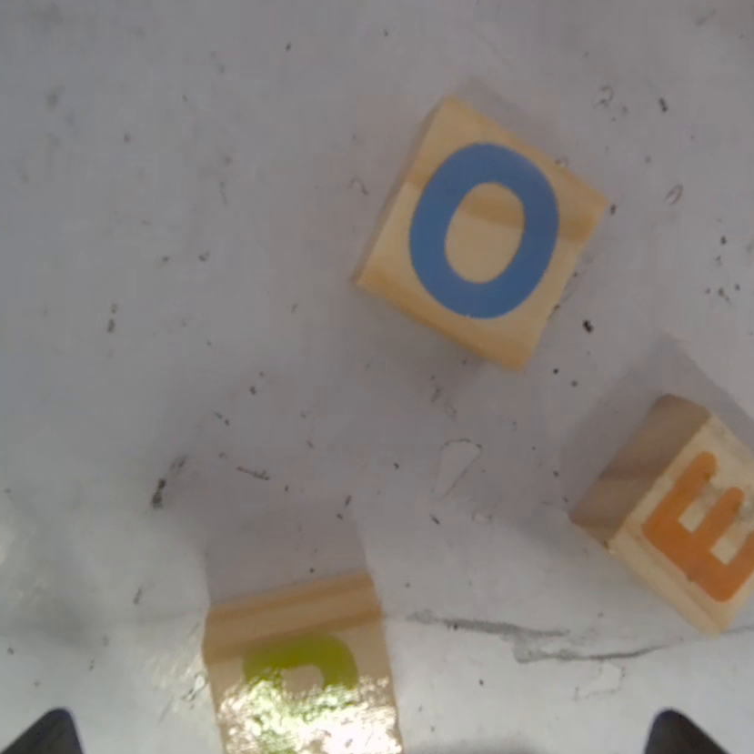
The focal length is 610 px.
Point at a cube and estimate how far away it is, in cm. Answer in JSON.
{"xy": [297, 663], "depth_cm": 10.2}
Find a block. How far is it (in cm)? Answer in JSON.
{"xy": [491, 216], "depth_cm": 9.4}
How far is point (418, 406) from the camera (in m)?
0.112
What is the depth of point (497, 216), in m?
0.094
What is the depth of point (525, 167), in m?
0.093
